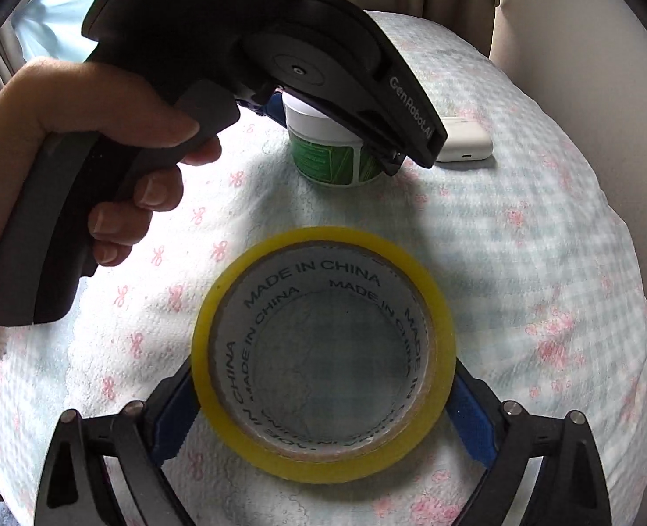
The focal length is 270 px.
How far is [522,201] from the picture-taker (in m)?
0.155

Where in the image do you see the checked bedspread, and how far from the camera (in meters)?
[540, 261], 0.133 meters

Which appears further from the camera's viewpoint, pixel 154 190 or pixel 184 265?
pixel 184 265

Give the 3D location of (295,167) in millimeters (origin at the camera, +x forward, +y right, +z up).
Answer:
(180, -20, 67)

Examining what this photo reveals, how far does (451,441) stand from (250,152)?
0.227 m

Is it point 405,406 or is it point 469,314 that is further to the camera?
point 469,314

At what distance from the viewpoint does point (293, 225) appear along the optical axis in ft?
0.522

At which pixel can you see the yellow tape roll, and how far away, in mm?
(323, 362), 120 mm

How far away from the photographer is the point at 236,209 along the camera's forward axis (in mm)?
168

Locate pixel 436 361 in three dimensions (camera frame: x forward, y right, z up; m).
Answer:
(0.084, 0.040, -0.034)

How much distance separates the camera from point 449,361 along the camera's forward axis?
84 millimetres

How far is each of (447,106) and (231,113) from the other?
21.6 cm

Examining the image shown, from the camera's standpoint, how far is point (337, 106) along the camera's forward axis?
94mm

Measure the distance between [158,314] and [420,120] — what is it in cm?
16.6

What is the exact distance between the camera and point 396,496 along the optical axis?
8.3 cm

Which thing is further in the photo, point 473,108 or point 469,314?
point 473,108

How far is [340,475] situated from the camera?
2.57 inches

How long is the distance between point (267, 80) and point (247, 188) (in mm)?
106

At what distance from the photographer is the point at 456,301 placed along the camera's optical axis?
0.419ft
